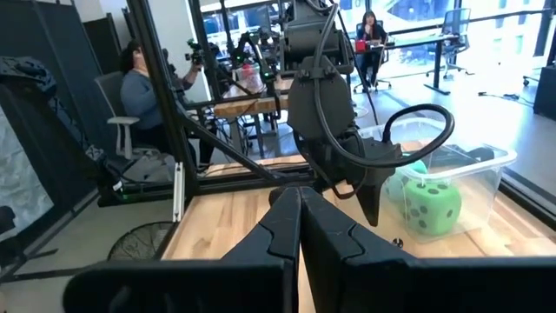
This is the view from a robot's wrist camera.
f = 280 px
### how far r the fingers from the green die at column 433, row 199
43.4 centimetres.

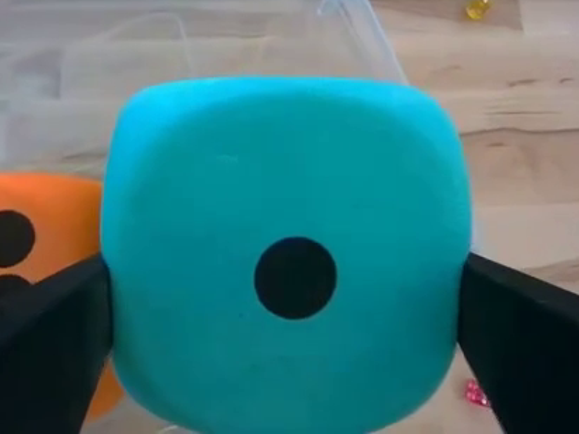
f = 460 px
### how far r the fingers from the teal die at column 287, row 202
2.3 centimetres.

